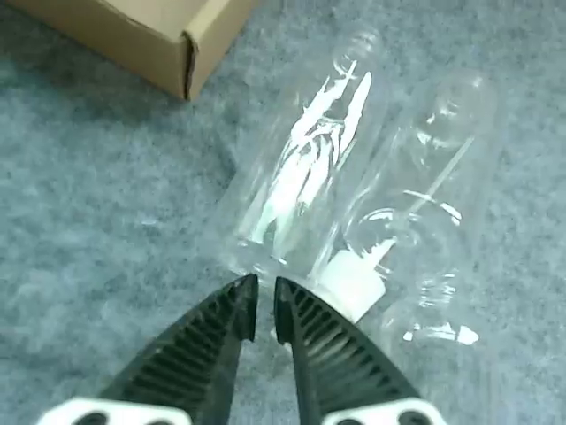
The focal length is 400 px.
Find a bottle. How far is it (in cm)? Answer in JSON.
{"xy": [279, 208], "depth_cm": 15.4}
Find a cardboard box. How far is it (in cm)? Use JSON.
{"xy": [172, 42], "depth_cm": 12.9}
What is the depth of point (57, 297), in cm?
12.6
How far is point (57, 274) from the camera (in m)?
0.13
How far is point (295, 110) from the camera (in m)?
0.17
